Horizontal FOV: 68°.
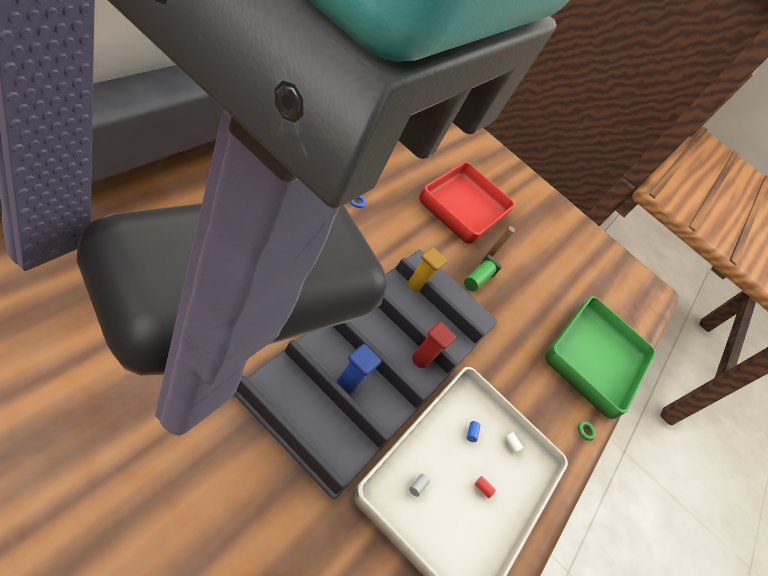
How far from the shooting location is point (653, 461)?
66.45 inches

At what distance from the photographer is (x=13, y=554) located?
34.4 cm

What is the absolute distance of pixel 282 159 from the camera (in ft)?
0.24

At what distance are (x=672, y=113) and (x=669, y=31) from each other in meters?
0.24

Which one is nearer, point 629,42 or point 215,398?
point 215,398

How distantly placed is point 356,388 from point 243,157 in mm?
416

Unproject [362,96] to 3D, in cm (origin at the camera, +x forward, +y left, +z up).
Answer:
(6.1, 0.2, 2.1)

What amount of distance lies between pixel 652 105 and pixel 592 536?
4.263 ft

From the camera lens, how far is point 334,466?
0.45 m

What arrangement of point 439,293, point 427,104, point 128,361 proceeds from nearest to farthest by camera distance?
point 427,104
point 128,361
point 439,293

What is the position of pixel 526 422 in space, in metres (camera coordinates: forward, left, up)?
(0.539, -0.135, -0.128)

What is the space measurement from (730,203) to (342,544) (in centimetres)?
168.4

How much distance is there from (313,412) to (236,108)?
418 mm

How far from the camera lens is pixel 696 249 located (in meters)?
1.48

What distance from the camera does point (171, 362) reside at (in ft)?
0.50

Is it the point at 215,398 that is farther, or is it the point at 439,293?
the point at 439,293

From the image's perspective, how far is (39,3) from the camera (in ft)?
0.42

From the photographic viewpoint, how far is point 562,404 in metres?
0.59

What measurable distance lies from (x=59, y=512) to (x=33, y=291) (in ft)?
0.57

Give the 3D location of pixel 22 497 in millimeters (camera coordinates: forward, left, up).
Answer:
(363, 231, -134)

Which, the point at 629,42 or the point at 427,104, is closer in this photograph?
the point at 427,104

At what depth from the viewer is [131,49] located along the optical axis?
1.530 ft

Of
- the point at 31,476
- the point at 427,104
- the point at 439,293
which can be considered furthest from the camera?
the point at 439,293
